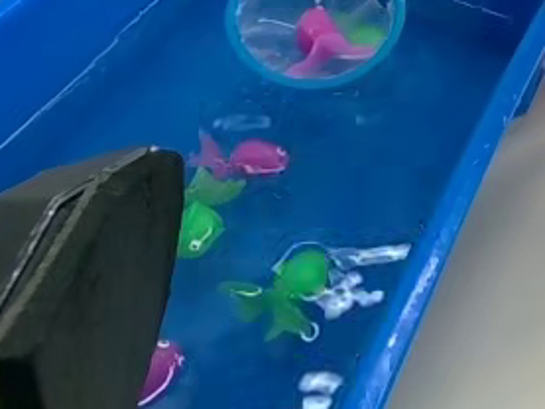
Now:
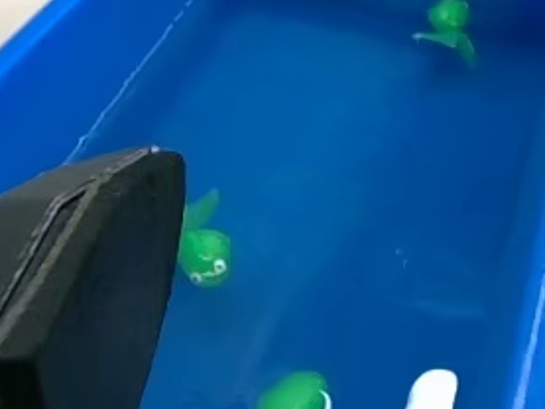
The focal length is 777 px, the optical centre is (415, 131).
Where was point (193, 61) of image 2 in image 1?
[185, 24]
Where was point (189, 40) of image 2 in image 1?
[185, 4]
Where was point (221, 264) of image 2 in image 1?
hidden
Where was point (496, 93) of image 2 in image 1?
[452, 89]
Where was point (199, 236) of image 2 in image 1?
hidden
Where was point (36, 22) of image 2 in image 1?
out of view
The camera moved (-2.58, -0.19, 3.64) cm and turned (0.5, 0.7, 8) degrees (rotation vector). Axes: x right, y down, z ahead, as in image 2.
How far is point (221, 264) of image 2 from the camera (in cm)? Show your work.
Same point in image 1: hidden, so can't triangulate
Depth by eye ≈ 25.4 cm
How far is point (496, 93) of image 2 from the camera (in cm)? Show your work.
Same point in image 1: (452, 89)
Lens distortion: small
Corrected for the turn = (452, 89) rotated by (-0.5, -0.7, -8) degrees = (437, 92)
Disparity in x = 437 - 496 = -59 px
Pixels from centre = 437 - 415 = 22 px
Depth = (focal length · move right - pixels from centre · move ahead) / disparity = (777 · (-2.58) - 22 · 3.64) / (-59) = (-2004.66 - 80.08) / (-59) = -2084.74 / (-59) = 35.3 cm
